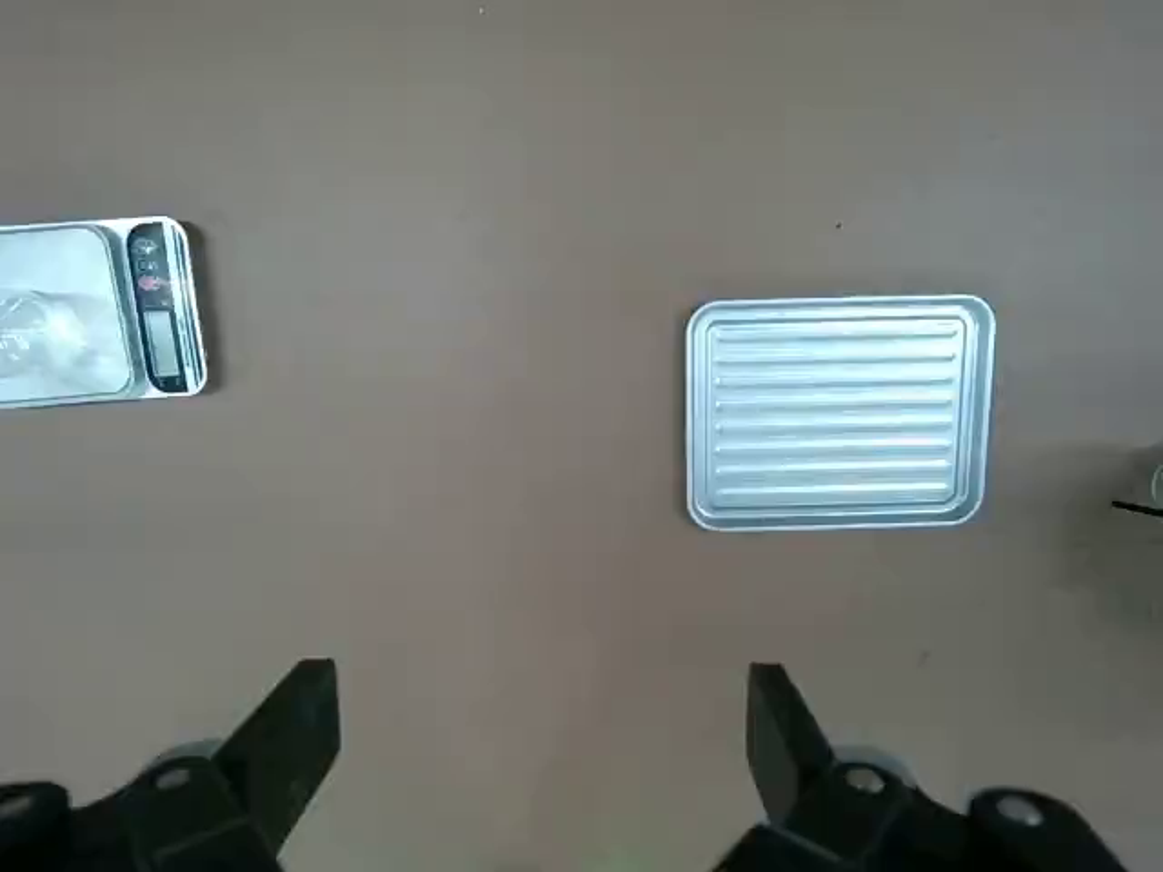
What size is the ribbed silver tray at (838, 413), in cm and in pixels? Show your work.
Actual size ≈ 25.7 cm
Opposite edges: (687, 413), (987, 413)
Size in the image = 987 - 687 = 300 px
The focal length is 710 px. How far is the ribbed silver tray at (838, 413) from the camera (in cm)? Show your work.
Distance = focal length × actual size / size in the image = 710 × 25.7 / 300 = 60.8 cm
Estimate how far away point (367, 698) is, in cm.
66.3
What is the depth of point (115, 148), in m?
0.579
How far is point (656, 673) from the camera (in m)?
0.654
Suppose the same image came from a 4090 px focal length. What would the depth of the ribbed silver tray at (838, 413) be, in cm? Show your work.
Distance = focal length × actual size / size in the image = 4090 × 25.7 / 300 = 350.4 cm
